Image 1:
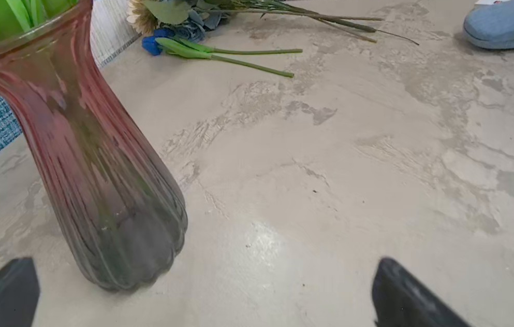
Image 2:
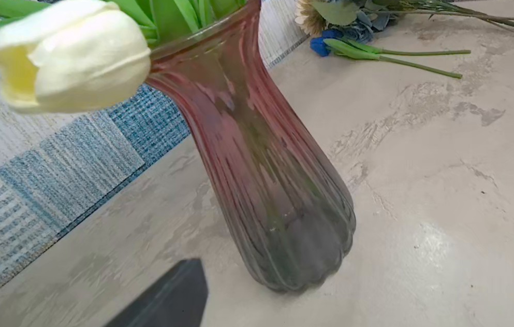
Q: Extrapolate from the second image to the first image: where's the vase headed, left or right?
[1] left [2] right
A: 1
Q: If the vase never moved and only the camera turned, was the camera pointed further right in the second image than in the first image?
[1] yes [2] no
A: 2
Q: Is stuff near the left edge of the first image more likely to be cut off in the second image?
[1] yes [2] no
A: 2
